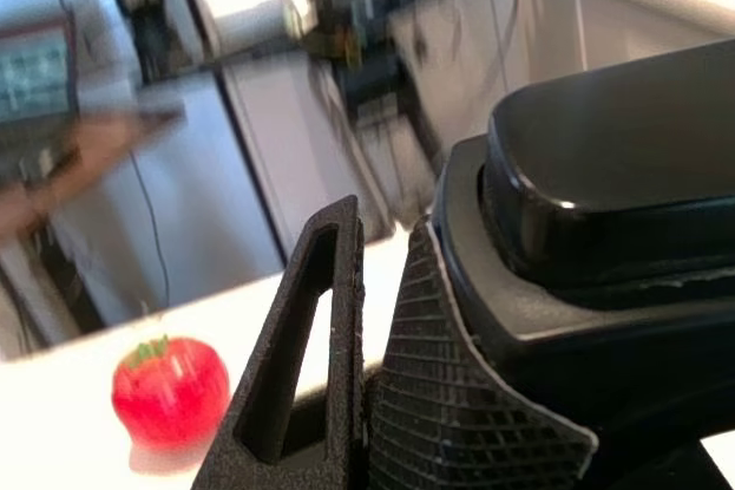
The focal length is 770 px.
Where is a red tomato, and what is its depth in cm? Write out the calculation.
Position in the image: (171, 390)
Opposite edges: (171, 337), (171, 456)
Size in the image = 456 − 337 = 119 px
True size ≈ 7.8 cm
Depth = focal length × true size / size in the image = 770 × 7.8 / 119 = 50.5 cm
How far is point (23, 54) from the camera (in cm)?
141.7
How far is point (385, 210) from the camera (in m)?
1.45
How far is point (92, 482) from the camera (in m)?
0.50
